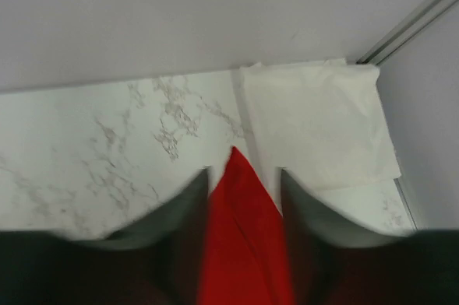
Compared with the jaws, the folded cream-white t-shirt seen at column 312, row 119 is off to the right.
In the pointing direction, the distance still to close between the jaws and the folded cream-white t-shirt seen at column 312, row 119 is 27.9 cm.
